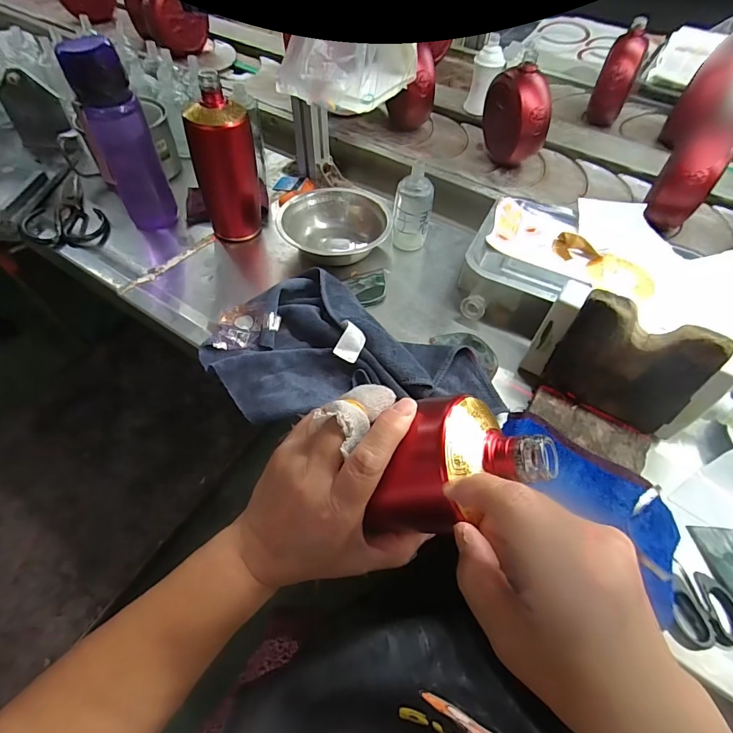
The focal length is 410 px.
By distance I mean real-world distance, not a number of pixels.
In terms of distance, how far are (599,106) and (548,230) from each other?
0.438 metres

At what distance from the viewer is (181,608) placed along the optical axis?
0.253 m

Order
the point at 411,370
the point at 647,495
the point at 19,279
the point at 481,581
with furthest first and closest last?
1. the point at 19,279
2. the point at 411,370
3. the point at 647,495
4. the point at 481,581

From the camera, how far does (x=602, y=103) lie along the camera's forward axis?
80.0cm

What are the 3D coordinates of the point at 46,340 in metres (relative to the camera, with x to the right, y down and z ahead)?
(-0.909, -0.074, 1.162)

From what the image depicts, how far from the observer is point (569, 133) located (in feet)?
2.648

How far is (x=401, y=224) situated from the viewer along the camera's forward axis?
61.3 cm

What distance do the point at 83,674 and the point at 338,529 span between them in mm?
177

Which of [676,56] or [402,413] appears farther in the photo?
[676,56]

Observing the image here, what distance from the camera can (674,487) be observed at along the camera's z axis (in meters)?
0.421

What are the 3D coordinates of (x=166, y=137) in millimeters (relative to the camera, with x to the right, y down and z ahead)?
(-334, -383, 685)

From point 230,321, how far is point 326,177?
363 millimetres

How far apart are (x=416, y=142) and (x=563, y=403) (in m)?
0.599

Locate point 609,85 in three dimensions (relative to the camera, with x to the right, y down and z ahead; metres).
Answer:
(0.459, -0.531, 0.773)

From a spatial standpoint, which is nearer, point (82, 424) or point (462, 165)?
point (462, 165)

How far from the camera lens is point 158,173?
59.6 centimetres

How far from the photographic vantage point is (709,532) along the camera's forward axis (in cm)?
38.4

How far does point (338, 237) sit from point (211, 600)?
523 mm

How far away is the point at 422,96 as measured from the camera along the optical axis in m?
0.718

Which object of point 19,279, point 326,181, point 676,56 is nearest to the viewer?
point 326,181

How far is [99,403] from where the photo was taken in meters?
1.082

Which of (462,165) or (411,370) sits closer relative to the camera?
(411,370)

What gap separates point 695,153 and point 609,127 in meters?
0.364
